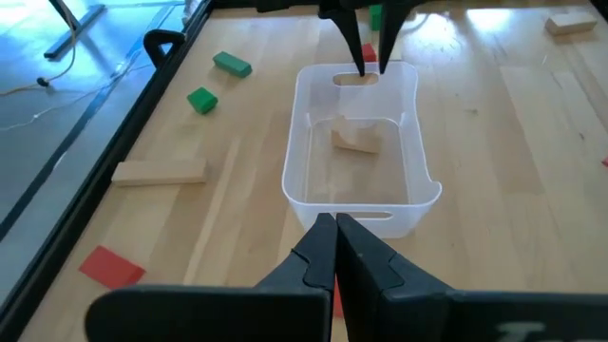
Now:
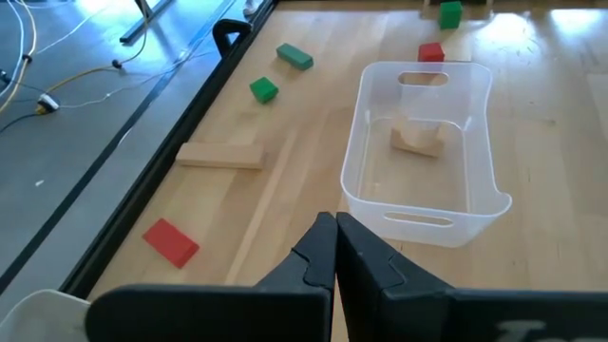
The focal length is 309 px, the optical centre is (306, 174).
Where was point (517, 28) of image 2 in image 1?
[439, 28]
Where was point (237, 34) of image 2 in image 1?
[171, 45]
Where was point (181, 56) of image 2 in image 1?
[118, 69]
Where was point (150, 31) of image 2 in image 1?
[80, 45]
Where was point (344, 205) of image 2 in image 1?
[291, 210]
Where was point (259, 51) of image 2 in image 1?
[196, 61]
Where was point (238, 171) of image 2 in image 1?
[182, 186]
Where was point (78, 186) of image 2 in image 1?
[7, 220]
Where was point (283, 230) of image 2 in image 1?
[232, 242]
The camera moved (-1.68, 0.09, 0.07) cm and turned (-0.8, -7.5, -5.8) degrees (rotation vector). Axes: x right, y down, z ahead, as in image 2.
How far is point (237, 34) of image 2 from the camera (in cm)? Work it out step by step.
In image 1: (171, 45)
Lens distortion: small
Corrected for the turn = (171, 45) rotated by (0.8, 7.5, 5.8) degrees = (229, 35)
Shift in x = 229 - 237 = -8 px, too small to triangulate
Estimated depth ≈ 59.2 cm
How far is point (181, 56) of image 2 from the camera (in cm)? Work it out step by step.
In image 1: (118, 69)
Lens distortion: small
Corrected for the turn = (118, 69) rotated by (0.8, 7.5, 5.8) degrees = (180, 56)
Shift in x = 180 - 181 = -1 px, too small to triangulate
Estimated depth ≈ 231.3 cm
